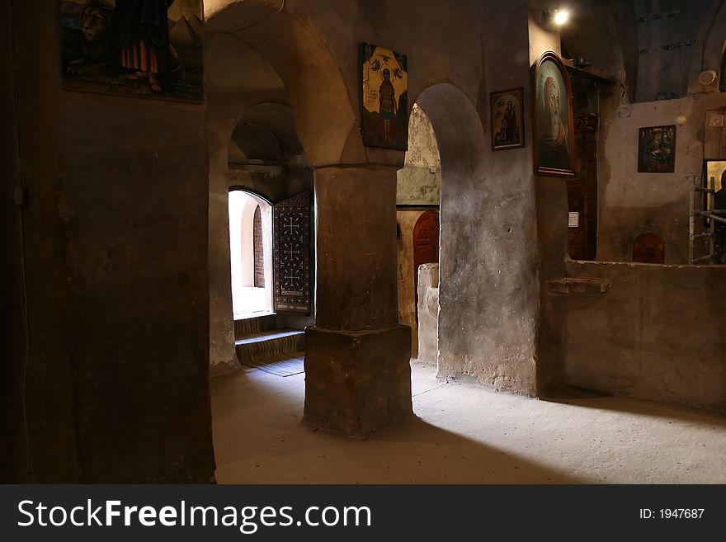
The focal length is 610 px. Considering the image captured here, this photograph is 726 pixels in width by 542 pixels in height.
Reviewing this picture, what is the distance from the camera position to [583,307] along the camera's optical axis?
258 inches

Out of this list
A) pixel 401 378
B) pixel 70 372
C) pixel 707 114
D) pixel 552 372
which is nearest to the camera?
pixel 70 372

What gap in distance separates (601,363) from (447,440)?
90.3 inches

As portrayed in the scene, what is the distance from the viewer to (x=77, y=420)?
9.60 ft

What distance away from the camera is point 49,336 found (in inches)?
118

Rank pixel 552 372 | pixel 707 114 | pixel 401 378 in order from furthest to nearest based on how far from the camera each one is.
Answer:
pixel 707 114, pixel 552 372, pixel 401 378

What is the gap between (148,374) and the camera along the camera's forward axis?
10.3ft

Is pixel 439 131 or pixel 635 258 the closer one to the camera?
pixel 439 131

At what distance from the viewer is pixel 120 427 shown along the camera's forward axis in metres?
3.06

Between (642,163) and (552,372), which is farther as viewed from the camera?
(642,163)

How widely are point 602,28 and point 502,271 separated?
666cm

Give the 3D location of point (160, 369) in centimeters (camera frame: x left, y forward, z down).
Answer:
(105, 318, 51)

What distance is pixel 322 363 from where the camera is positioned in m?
5.30

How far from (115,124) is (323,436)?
318 centimetres

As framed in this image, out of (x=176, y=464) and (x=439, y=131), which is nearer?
(x=176, y=464)

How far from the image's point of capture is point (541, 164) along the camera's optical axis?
6.34m

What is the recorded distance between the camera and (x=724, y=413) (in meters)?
5.71

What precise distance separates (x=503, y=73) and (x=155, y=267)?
4566 mm

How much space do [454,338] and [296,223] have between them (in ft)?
12.2

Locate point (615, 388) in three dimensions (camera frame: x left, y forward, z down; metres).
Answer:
(-2.62, 6.38, 1.23)

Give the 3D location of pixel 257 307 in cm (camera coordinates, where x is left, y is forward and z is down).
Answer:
(182, 1058, 63)

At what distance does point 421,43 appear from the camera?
569cm

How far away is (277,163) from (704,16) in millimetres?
8340
